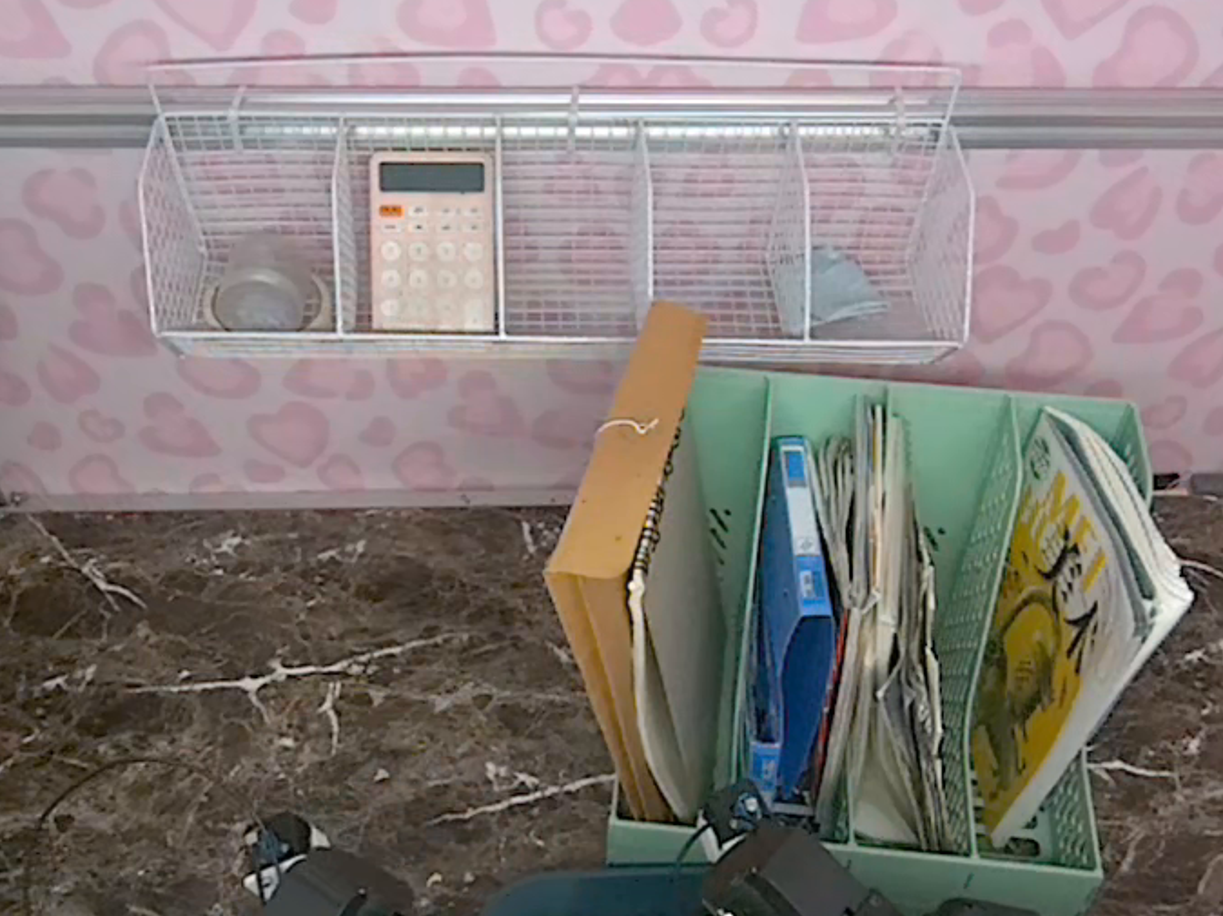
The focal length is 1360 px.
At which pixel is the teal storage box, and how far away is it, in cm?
(599, 896), 95.1 cm
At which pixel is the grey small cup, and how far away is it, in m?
(826, 285), 1.028 m
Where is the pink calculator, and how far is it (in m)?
(430, 238), 0.959 m
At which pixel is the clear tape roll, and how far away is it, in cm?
(240, 298), 98.5 cm
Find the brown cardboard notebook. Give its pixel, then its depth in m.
(590, 574), 0.734 m
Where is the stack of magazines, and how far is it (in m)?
(888, 565), 0.894 m
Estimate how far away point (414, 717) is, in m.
1.08
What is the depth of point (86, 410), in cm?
119.6
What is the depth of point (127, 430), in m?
1.22
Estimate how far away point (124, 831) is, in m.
1.02
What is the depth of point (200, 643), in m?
1.13
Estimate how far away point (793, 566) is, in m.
0.88
